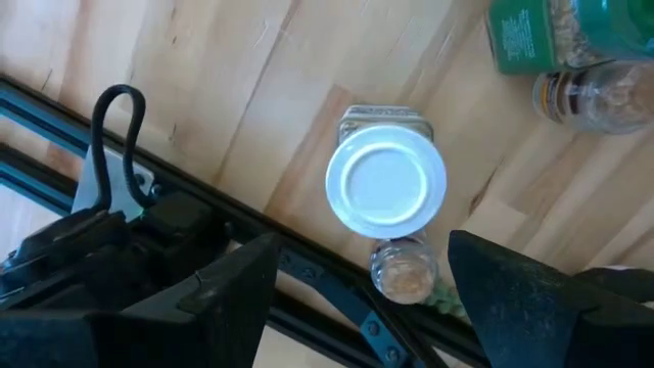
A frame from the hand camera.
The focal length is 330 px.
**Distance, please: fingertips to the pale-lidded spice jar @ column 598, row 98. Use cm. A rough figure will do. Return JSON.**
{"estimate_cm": 13}

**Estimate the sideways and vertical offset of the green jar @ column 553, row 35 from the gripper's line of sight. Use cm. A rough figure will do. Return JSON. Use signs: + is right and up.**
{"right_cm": 8, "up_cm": 7}

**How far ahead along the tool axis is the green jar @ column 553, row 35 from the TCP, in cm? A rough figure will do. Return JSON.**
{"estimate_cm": 6}

